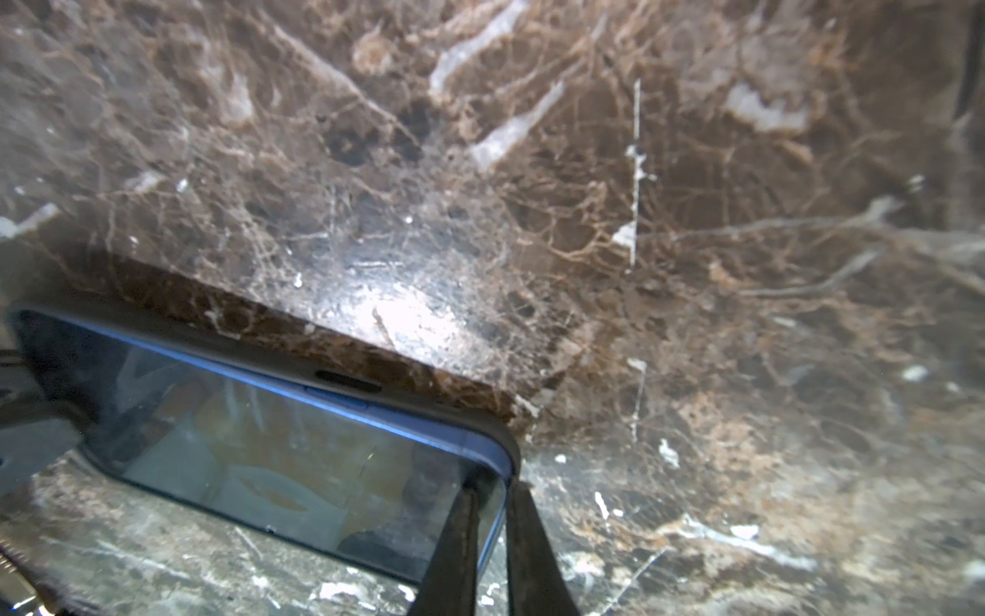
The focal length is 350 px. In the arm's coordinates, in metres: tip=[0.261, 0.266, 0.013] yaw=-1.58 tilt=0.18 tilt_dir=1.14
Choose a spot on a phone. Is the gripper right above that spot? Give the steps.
Phone: pixel (336, 463)
Spot straight below the gripper: (493, 478)
Error right in the picture ~ -0.052 m
Error up in the picture ~ -0.004 m
Picture right, in the arm's axes = (cos(yaw), sin(yaw)) = (cos(-1.58), sin(-1.58)) = (-0.009, -1.000)
Picture up, in the arm's axes = (-sin(yaw), cos(yaw)) = (1.000, -0.009)
Move = error right * picture right + error up * picture up = -0.052 * (-0.009, -1.000) + (-0.004) * (1.000, -0.009) = (-0.004, 0.052) m
Goal = tip + move = (0.261, 0.266) + (-0.004, 0.052) = (0.257, 0.318) m
Length of the move = sqrt((-0.004)**2 + 0.052**2) = 0.052 m
Lined up (within 0.02 m)? 0.052 >= 0.02, so no
